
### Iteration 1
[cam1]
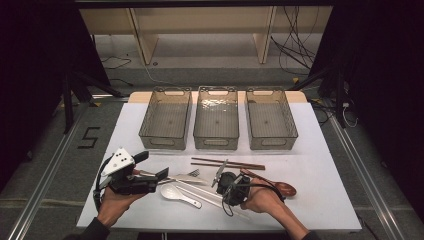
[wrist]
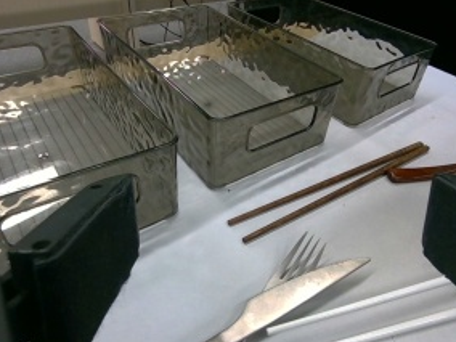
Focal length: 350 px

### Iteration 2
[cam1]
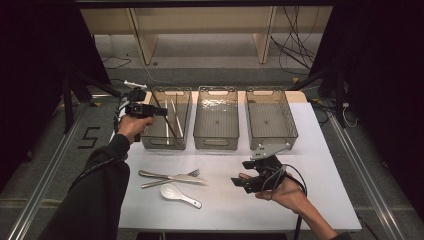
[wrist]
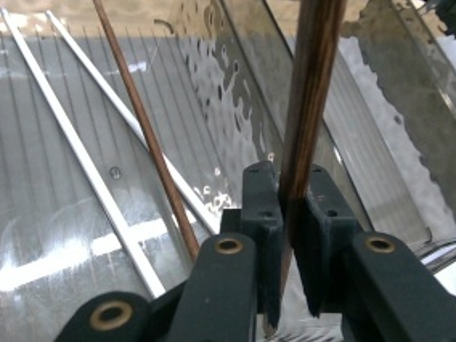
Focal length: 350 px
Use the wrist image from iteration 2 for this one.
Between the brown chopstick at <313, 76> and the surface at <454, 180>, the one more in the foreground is the brown chopstick at <313, 76>.
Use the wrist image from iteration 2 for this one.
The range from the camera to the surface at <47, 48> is 240 mm.
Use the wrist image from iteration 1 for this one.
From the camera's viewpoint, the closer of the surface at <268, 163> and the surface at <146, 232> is the surface at <146, 232>.
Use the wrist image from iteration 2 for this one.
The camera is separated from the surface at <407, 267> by 60 mm.
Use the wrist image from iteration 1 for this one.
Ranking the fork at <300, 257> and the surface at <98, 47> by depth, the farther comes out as the surface at <98, 47>.
